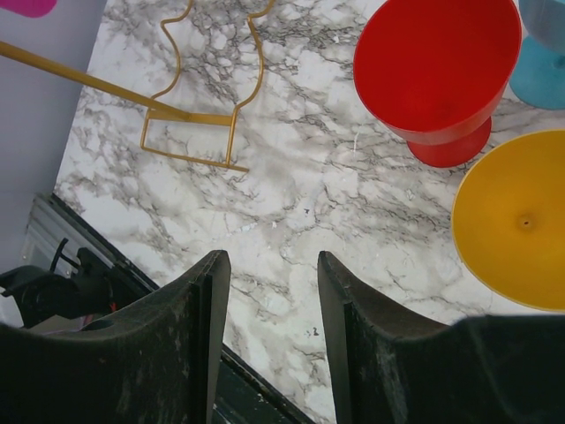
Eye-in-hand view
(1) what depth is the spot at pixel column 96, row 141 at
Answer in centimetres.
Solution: The spot at pixel column 96, row 141 is at a depth of 60.7 cm.
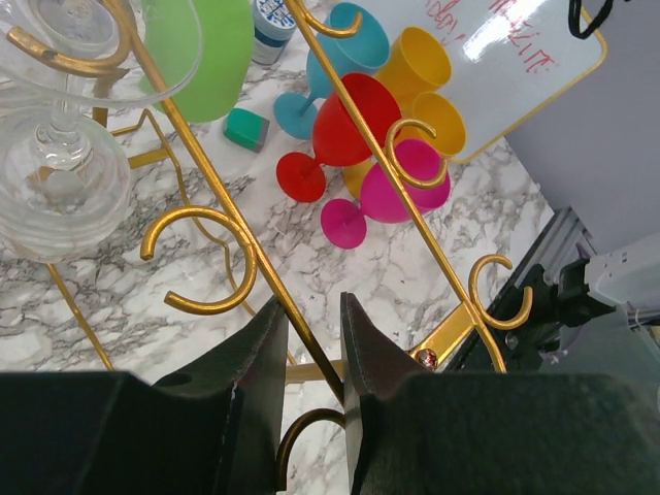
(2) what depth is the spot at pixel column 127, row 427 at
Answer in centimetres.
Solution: The spot at pixel column 127, row 427 is at a depth of 4.0 cm.
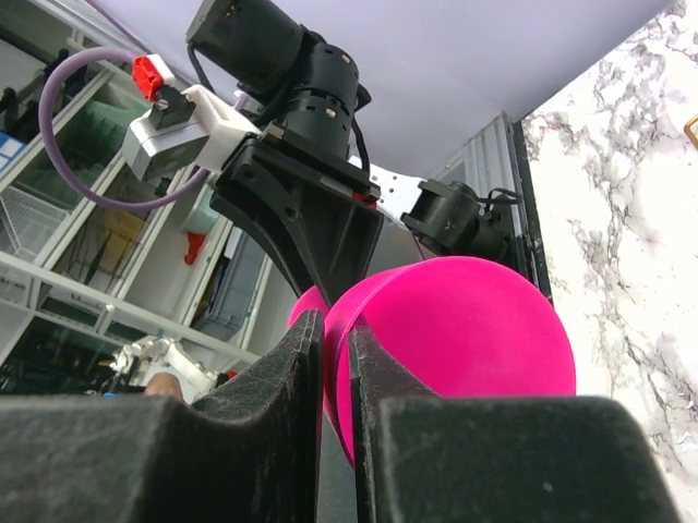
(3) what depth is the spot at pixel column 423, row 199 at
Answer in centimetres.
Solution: The spot at pixel column 423, row 199 is at a depth of 53.3 cm.
